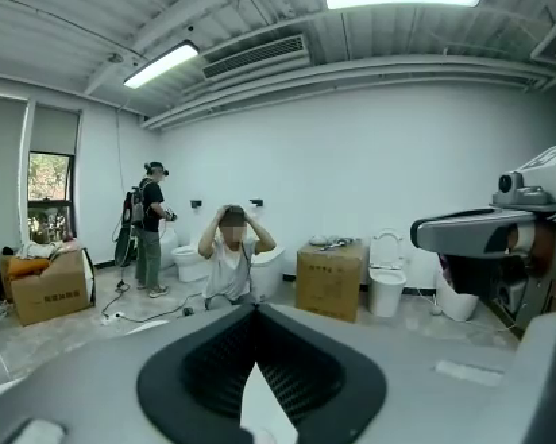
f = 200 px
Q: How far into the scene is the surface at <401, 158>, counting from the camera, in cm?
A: The z-distance from the camera to the surface at <401, 158> is 203.4 centimeters.
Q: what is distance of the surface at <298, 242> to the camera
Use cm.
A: The surface at <298, 242> lies at roughly 253.8 centimeters from the camera.
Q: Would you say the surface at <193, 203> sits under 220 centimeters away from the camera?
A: No.
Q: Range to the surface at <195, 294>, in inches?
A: The surface at <195, 294> is at a depth of 81.6 inches.
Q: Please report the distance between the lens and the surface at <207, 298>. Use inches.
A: In camera coordinates, the surface at <207, 298> has a depth of 52.8 inches.
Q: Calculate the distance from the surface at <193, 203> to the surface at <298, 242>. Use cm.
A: The surface at <298, 242> lies at a distance from the surface at <193, 203> of about 171.7 centimeters.
